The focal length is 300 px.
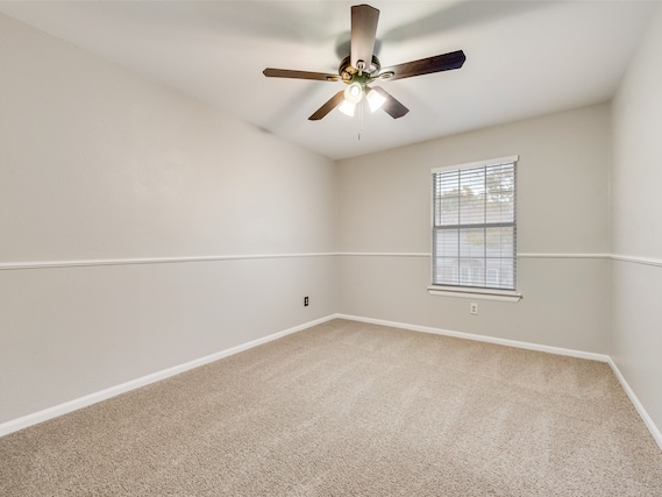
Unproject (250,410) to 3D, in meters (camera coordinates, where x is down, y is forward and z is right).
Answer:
(1.04, 1.91, -0.52)

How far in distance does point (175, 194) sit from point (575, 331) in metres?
3.81

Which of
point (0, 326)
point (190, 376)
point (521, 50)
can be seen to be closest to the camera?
point (0, 326)

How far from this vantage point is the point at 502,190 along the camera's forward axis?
3.26 m

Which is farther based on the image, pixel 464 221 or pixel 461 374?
pixel 464 221

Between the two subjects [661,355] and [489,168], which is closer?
[661,355]

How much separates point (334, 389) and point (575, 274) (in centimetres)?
249

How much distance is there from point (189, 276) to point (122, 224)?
26.1 inches

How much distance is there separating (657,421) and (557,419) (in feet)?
1.43

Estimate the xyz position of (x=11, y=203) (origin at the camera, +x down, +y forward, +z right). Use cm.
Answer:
(-26, 165, -182)

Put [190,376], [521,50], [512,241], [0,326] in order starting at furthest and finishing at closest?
[512,241] > [190,376] > [521,50] > [0,326]

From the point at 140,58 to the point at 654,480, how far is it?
12.1ft

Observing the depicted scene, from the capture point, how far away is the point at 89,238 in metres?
1.96

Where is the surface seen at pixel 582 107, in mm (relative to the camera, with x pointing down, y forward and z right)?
(-1290, 2845, 2297)

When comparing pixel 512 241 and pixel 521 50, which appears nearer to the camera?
pixel 521 50

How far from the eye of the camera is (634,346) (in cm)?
208

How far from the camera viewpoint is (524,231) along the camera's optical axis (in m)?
3.13

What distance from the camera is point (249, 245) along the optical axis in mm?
3139

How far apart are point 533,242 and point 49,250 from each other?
13.0 ft

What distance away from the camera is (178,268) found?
249 cm

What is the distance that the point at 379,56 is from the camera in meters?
2.05

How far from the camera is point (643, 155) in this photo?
6.29 ft

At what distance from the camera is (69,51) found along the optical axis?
1864 millimetres
